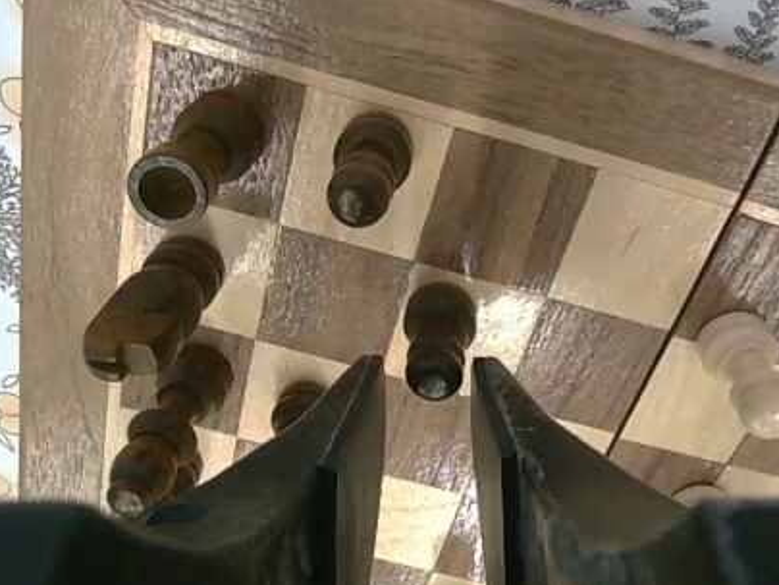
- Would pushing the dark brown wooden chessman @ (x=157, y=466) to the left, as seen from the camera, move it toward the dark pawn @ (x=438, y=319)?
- No
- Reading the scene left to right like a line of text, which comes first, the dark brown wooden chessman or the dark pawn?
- The dark brown wooden chessman
